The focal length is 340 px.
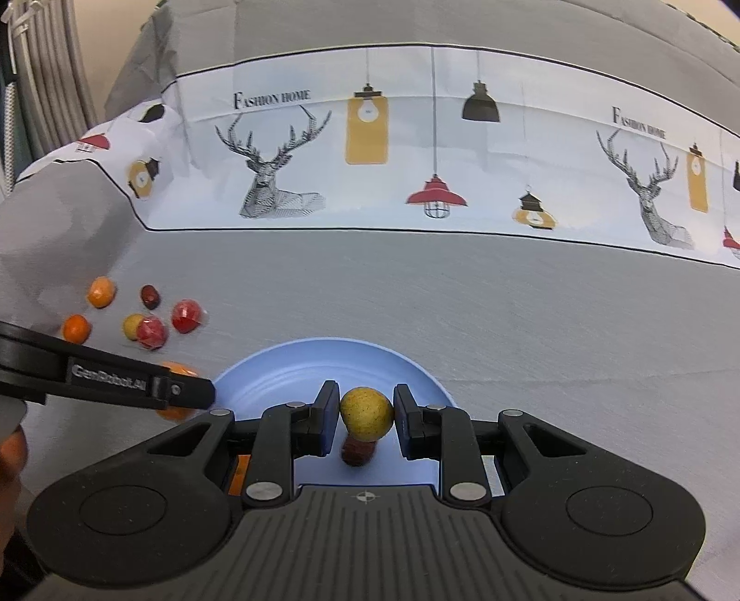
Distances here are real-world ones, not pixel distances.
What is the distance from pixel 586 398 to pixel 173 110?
2.336 ft

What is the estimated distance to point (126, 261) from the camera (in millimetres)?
395

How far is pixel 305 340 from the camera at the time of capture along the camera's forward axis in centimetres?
26.2

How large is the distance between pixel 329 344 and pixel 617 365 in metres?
0.259

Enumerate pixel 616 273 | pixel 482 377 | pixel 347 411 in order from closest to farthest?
pixel 347 411
pixel 482 377
pixel 616 273

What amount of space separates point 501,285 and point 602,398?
154 millimetres

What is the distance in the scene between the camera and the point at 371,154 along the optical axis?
0.460 metres

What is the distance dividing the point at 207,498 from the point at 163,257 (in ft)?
1.433

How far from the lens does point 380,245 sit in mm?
390

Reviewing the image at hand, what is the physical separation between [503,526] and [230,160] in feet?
1.920

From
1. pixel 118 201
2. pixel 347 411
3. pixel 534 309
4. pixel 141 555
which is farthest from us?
pixel 118 201

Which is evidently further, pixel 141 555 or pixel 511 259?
pixel 511 259

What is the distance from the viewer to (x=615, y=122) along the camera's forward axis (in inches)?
15.23

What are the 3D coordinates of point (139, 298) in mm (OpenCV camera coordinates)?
(-271, -13, 348)

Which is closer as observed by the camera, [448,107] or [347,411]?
[347,411]

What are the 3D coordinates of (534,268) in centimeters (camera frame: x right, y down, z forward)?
(18.6, -4.6, 35.1)

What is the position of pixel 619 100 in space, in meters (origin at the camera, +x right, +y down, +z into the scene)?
(0.410, -0.341, 0.369)

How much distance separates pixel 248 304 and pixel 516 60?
0.505 metres

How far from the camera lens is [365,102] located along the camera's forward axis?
17.53 inches

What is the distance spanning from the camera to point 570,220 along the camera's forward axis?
16.15 inches

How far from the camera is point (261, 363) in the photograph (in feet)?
0.839

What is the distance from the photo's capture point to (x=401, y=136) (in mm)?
451

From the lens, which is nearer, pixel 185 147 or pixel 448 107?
pixel 448 107
